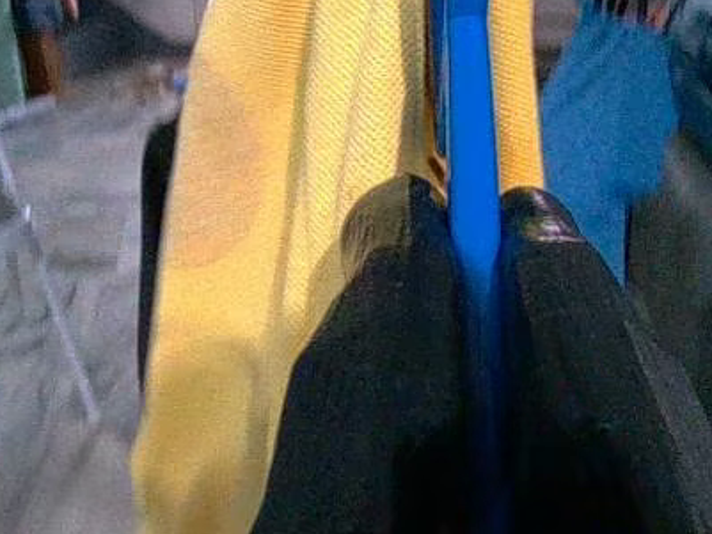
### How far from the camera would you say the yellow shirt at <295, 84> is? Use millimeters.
Looks like 141 millimeters.

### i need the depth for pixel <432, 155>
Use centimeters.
11.0 centimeters from the camera.

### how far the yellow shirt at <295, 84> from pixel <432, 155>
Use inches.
About 1.7 inches apart.

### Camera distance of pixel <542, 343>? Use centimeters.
Close to 6.6 centimeters.

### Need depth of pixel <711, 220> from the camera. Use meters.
That's 1.022 meters.

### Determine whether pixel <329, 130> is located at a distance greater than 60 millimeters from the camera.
Yes.

